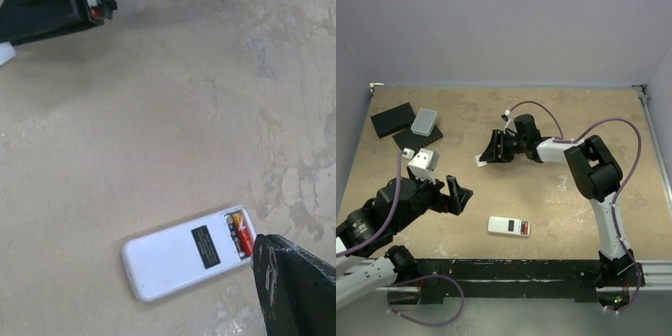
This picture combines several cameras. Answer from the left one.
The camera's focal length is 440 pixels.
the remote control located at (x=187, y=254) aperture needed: 0.05 m
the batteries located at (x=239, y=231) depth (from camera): 0.42 m
